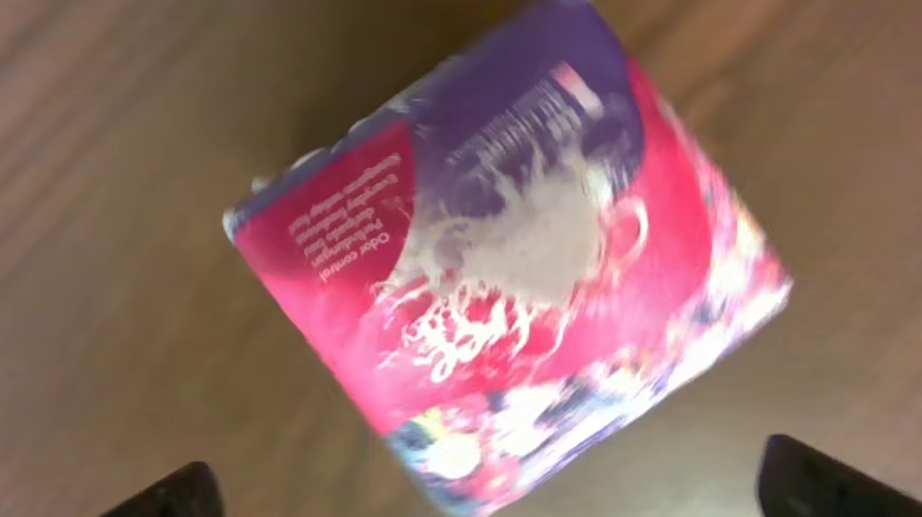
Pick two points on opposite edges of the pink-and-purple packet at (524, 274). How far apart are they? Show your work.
Actual size ≈ 10.2 cm
Edge pixels: (398, 96), (629, 422)
Apparent size = √((629 - 398)² + (422 - 96)²) = 400 px
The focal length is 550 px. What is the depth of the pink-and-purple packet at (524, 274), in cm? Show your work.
Distance from the camera = focal length × actual size / apparent size = 550 × 10.2 / 400 = 14.0 cm
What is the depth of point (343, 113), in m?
0.23
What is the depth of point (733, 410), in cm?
21.4
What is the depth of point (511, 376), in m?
0.13
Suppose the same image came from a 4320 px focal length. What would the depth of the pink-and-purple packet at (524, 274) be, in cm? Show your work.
Distance from the camera = focal length × actual size / apparent size = 4320 × 10.2 / 400 = 110.2 cm
